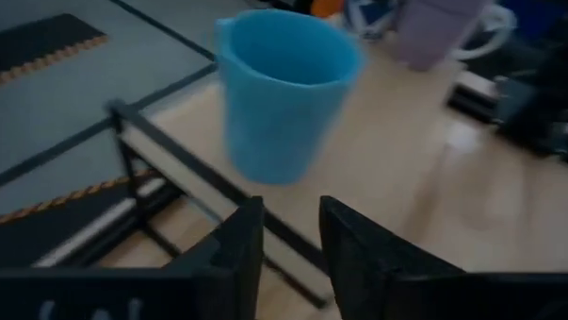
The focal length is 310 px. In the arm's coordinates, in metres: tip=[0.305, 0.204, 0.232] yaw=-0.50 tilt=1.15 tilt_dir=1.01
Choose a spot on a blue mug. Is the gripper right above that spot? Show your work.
Blue mug: at (290, 60)
Spot straight below the gripper: (264, 309)
Error right in the picture ≈ 0.009 m
Error up in the picture ≈ 0.147 m
Picture right, in the arm's axes = (cos(yaw), sin(yaw)) = (cos(-0.50), sin(-0.50)) = (0.878, -0.479)
Picture up, in the arm's axes = (-sin(yaw), cos(yaw)) = (0.479, 0.878)
Move = error right × picture right + error up × picture up = 0.009 × (0.878, -0.479) + 0.147 × (0.479, 0.878) = (0.078, 0.125) m
New position = tip + move = (0.305, 0.204) + (0.078, 0.125) = (0.383, 0.329) m
Length of the move = √(0.078² + 0.125²) = 0.147 m
Lined up (within 0.02 m)? 0.147 ≥ 0.02, so no
